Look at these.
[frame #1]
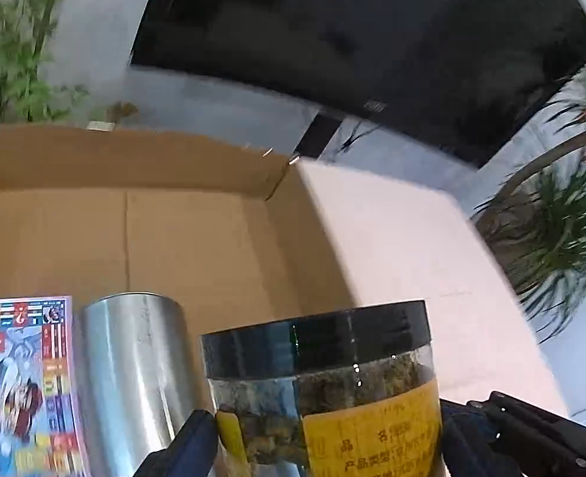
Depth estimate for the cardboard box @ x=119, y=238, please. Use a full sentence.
The cardboard box @ x=119, y=238 lies at roughly 32.6 centimeters from the camera.
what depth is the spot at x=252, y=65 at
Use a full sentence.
The camera sees the spot at x=252, y=65 at a depth of 68.1 centimeters.
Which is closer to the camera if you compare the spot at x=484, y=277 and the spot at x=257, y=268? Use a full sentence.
Of the spot at x=484, y=277 and the spot at x=257, y=268, the lower depth value goes to the spot at x=257, y=268.
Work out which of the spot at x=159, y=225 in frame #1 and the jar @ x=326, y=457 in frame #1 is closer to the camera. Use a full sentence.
Comparing the spot at x=159, y=225 in frame #1 with the jar @ x=326, y=457 in frame #1, the nearer to the camera is the jar @ x=326, y=457 in frame #1.
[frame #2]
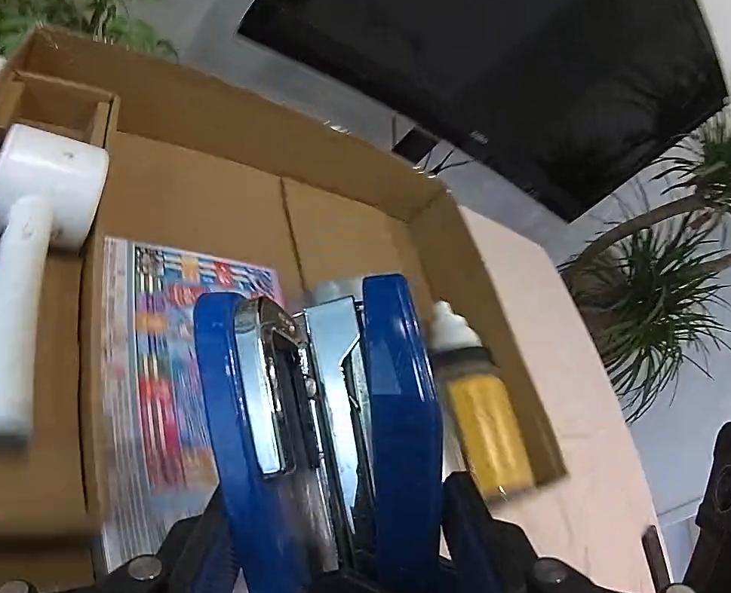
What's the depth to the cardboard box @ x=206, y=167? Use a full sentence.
The cardboard box @ x=206, y=167 lies at roughly 36.2 centimeters from the camera.
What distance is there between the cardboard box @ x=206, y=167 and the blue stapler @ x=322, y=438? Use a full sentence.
The segment joining the cardboard box @ x=206, y=167 and the blue stapler @ x=322, y=438 has a length of 31.2 centimeters.
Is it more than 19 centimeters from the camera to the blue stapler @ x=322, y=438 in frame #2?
Nope
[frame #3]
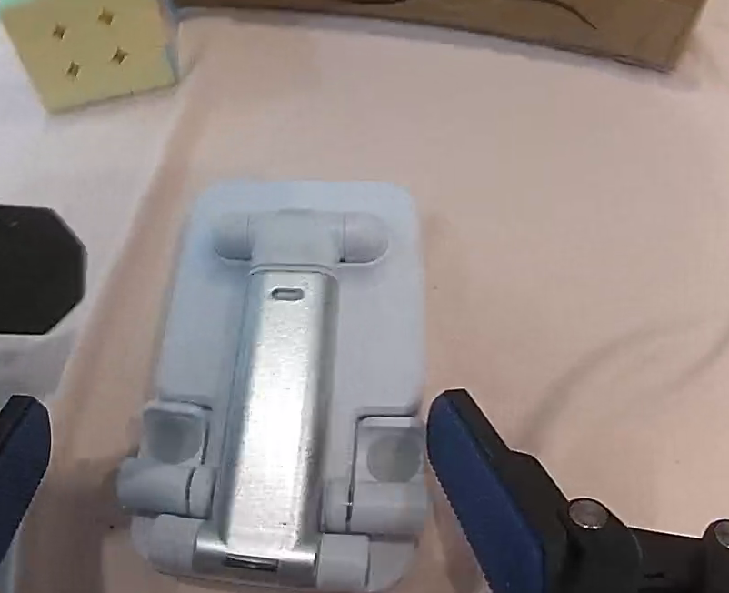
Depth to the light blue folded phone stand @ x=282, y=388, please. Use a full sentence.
The light blue folded phone stand @ x=282, y=388 is at a depth of 11.7 centimeters.
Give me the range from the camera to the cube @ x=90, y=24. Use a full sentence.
The cube @ x=90, y=24 has a depth from the camera of 16.3 centimeters.
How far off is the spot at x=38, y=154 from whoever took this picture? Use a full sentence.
As far as I can tell, the spot at x=38, y=154 is 18.2 centimeters from the camera.
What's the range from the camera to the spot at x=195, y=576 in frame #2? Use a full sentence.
The z-distance from the camera to the spot at x=195, y=576 in frame #2 is 7.4 centimeters.
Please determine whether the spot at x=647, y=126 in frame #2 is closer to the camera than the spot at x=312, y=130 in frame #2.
Nope
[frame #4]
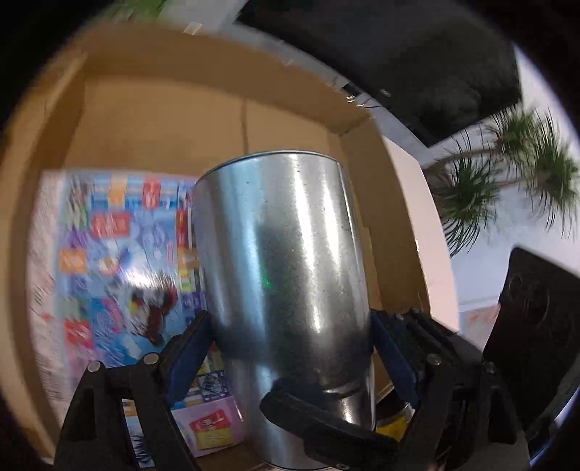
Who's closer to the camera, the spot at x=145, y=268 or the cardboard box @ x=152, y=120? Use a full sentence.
For the spot at x=145, y=268 versus the cardboard box @ x=152, y=120, closer to the camera is the spot at x=145, y=268.
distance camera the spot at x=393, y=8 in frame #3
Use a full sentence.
In camera coordinates, the spot at x=393, y=8 in frame #3 has a depth of 20.7 centimeters.
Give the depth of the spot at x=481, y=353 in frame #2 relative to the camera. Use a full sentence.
Seen from the camera, the spot at x=481, y=353 in frame #2 lies at a depth of 32.7 centimeters.
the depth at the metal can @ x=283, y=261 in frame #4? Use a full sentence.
The metal can @ x=283, y=261 in frame #4 appears at a camera distance of 8.3 centimeters.
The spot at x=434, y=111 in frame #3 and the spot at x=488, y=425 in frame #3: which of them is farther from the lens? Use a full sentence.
Of the spot at x=434, y=111 in frame #3 and the spot at x=488, y=425 in frame #3, the one with the larger depth is the spot at x=434, y=111 in frame #3.
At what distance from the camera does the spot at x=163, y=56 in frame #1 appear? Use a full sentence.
Along the camera's viewing axis, the spot at x=163, y=56 in frame #1 is 60.5 centimeters out.
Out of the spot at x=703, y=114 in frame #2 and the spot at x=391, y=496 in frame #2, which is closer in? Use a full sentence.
For the spot at x=703, y=114 in frame #2 versus the spot at x=391, y=496 in frame #2, closer to the camera is the spot at x=391, y=496 in frame #2.
